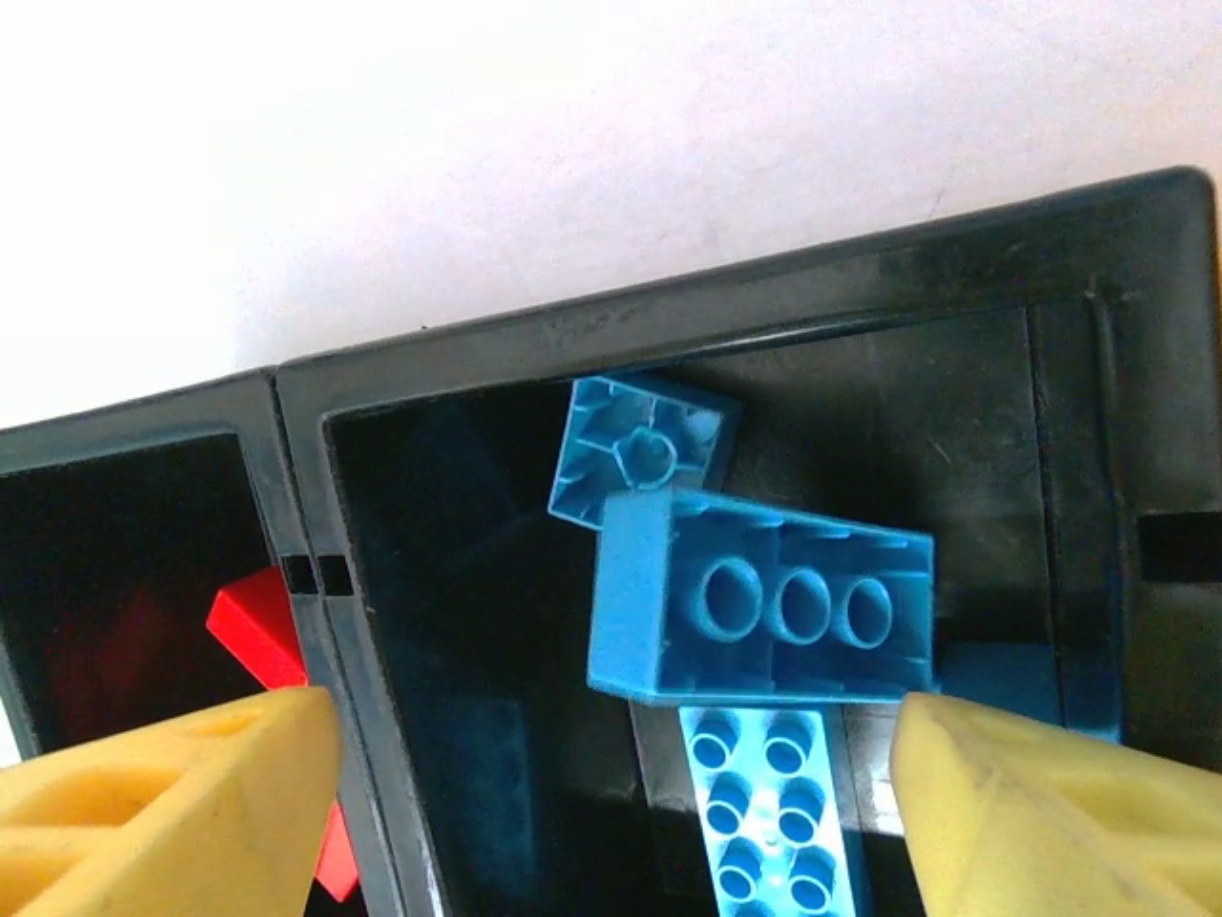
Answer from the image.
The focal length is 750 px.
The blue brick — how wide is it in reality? 3.3 cm.
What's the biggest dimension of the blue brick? 6.2 cm.
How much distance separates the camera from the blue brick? 12.9 cm.
